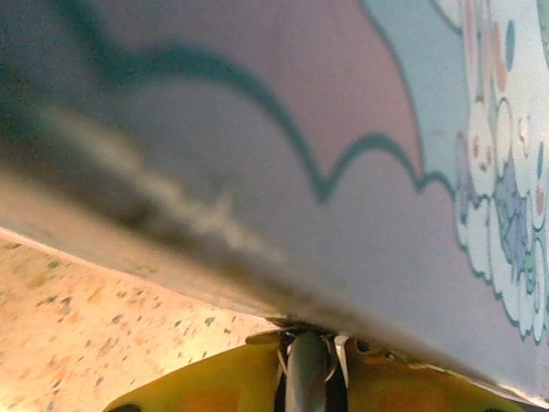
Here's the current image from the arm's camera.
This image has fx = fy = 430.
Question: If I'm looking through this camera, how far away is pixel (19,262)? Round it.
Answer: Its depth is about 4 in.

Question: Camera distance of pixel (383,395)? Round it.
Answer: Its depth is about 3 in.

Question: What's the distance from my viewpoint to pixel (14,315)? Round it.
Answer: It's roughly 4 in from the lens.

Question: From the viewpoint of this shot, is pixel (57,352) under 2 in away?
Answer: No.

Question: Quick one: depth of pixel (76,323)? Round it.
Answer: Looks like 4 in.

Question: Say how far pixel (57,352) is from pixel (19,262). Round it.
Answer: Just about 1 in.

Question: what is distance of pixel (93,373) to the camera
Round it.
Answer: I'd say 5 in.

